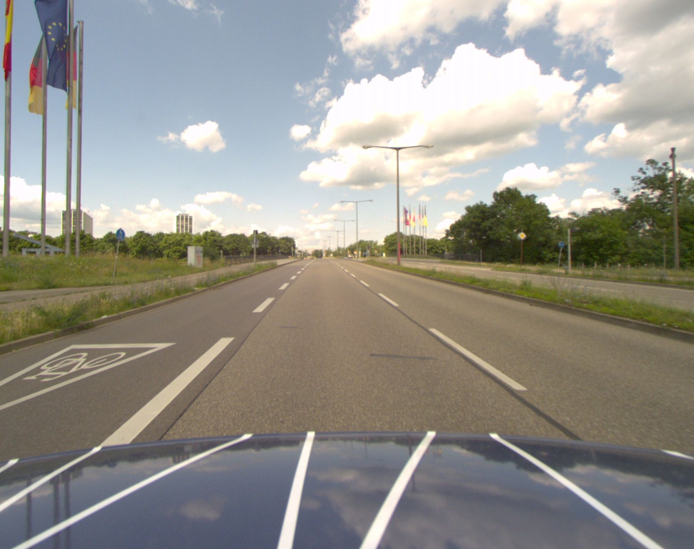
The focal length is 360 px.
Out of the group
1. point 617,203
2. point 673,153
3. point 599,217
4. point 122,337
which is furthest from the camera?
point 617,203

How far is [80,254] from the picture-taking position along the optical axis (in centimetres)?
2575

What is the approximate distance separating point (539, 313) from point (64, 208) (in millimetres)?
27910

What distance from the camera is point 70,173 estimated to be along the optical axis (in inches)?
878

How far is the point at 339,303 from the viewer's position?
449 inches

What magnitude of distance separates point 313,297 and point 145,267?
17.6 m

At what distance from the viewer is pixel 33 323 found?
6.83m

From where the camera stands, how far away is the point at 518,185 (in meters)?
48.4

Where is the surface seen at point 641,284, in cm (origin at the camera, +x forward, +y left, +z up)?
(1773, -1320, -39)

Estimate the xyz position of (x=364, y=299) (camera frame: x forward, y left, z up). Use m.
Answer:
(12.31, -0.52, -0.83)

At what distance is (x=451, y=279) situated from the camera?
16262 mm

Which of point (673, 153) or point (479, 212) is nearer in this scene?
point (673, 153)

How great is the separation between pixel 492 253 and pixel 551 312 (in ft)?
142

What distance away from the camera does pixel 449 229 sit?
5889 centimetres

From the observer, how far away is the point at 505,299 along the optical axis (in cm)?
1135

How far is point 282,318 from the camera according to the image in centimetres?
912

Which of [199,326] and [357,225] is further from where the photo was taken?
[357,225]

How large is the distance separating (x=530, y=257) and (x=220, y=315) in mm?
42513

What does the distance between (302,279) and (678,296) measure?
16.3 meters

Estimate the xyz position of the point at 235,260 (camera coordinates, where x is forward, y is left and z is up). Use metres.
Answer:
(38.08, 12.50, 1.55)

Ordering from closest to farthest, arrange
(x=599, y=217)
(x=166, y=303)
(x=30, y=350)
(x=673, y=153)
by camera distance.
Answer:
(x=30, y=350) < (x=166, y=303) < (x=673, y=153) < (x=599, y=217)

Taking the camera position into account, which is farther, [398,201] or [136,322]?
[398,201]

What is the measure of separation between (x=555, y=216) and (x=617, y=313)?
44.3 metres
